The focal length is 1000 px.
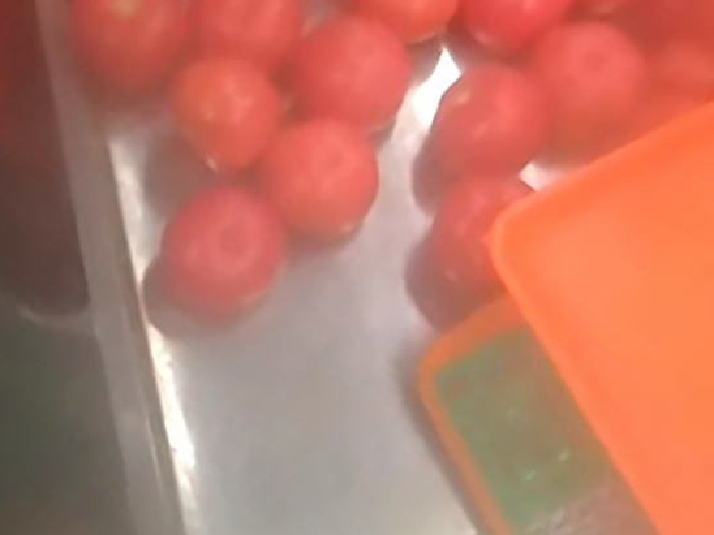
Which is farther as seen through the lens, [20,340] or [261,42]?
[20,340]

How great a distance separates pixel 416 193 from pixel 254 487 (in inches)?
8.74

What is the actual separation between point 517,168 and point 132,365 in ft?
0.863

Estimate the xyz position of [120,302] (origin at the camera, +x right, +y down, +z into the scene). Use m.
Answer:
(-0.147, 0.022, 0.616)

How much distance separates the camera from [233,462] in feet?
2.005

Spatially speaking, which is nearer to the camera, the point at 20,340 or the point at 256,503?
the point at 256,503

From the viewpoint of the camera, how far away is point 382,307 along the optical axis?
64.1 centimetres

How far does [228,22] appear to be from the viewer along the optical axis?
647 mm

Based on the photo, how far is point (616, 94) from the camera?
64.1 centimetres

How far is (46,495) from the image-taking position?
141.6 centimetres

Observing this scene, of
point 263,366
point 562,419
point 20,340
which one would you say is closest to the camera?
point 562,419

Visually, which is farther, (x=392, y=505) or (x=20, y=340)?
(x=20, y=340)

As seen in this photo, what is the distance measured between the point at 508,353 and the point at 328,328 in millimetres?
121

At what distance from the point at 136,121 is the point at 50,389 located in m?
0.889

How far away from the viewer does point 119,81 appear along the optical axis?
65.6cm

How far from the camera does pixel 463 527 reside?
60.4 cm

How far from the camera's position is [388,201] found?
67.7 centimetres

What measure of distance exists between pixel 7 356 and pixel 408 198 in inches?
38.87

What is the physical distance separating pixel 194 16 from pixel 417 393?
0.279m

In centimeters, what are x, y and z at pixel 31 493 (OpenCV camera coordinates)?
(-47.3, 32.9, 142.3)

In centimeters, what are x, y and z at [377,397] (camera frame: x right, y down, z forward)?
(1.3, 8.2, 62.7)

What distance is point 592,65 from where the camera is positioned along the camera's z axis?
2.120 feet

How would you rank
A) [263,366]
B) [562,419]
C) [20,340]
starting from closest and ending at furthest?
[562,419], [263,366], [20,340]
